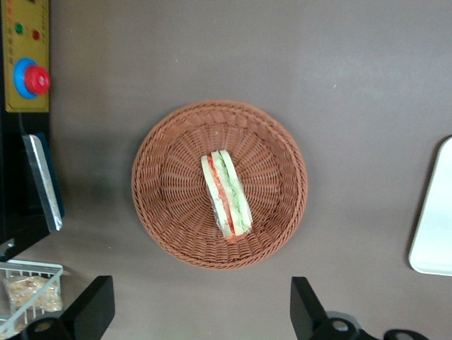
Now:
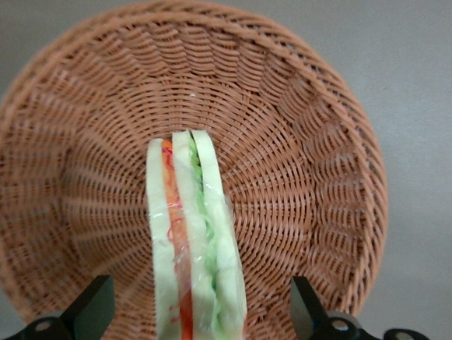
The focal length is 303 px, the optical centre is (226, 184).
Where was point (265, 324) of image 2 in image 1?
[264, 232]
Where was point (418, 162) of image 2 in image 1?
[327, 148]
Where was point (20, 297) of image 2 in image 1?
[155, 233]
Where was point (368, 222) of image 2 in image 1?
[298, 180]
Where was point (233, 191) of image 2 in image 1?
[241, 174]
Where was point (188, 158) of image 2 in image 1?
[220, 164]
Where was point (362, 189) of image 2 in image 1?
[295, 167]
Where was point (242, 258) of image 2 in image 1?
[249, 203]
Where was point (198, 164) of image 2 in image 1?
[225, 166]
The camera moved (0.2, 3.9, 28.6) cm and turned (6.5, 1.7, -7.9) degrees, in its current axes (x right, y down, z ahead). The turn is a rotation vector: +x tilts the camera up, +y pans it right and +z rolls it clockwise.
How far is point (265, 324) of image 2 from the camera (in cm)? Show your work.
Match in image 1: (264, 232)
Lens distortion: small
With the camera's turn undone = (264, 232) rotated by (-6.5, -1.7, 7.9) degrees = (246, 272)
Shift in y = 272 − 324 = -52 px
Pixels from centre = 272 − 184 = 88 px
Depth = (focal length × move down − pixels from centre × move ahead) ÷ shift = (303 × 3.9 − 88 × 28.6) ÷ (-52) = (1181.7 − 2516.8) ÷ (-52) = -1335.1 ÷ (-52) = 25.7 cm
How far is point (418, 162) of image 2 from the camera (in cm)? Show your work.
Match in image 1: (327, 148)
Lens distortion: small
With the camera's turn undone = (327, 148) rotated by (-6.5, -1.7, 7.9) degrees = (318, 196)
Shift in x = 318 − 418 = -100 px
Pixels from centre = 318 − 226 = 92 px
Depth = (focal length × move right − pixels from centre × move ahead) ÷ shift = (303 × 0.2 − 92 × 28.6) ÷ (-100) = (60.6 − 2631.2) ÷ (-100) = -2570.6 ÷ (-100) = 25.7 cm
